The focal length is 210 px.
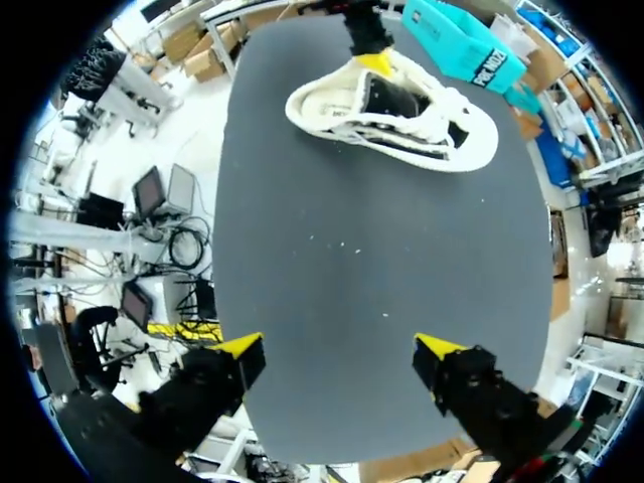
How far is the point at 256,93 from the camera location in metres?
0.297

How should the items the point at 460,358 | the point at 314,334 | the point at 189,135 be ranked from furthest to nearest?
1. the point at 189,135
2. the point at 314,334
3. the point at 460,358

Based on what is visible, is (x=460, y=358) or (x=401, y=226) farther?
(x=401, y=226)

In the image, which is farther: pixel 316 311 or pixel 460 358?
pixel 316 311

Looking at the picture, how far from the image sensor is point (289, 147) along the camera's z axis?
29.2 centimetres

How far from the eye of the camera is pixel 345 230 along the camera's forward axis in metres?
0.288

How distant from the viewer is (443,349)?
8.1 centimetres

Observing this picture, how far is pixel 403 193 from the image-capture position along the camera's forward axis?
0.959 feet

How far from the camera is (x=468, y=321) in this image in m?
0.286

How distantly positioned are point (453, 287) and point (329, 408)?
273 mm

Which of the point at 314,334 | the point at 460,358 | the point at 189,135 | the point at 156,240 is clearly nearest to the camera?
the point at 460,358

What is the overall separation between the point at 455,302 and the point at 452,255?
7.4cm

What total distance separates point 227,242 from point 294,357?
0.642 feet

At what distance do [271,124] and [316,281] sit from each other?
27.0 cm

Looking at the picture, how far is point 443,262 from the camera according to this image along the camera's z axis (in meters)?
0.289

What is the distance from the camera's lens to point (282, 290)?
28.2 centimetres

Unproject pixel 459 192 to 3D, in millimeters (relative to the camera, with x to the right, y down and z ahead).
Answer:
(205, -107, 295)

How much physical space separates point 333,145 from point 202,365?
32.0 cm

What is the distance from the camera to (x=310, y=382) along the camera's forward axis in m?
0.276

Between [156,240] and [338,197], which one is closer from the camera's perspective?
[338,197]

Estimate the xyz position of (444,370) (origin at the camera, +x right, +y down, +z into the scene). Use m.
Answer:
(0.045, 0.047, 0.070)

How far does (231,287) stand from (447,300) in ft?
1.062

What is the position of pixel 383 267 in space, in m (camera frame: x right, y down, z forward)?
(0.067, 0.014, 0.287)
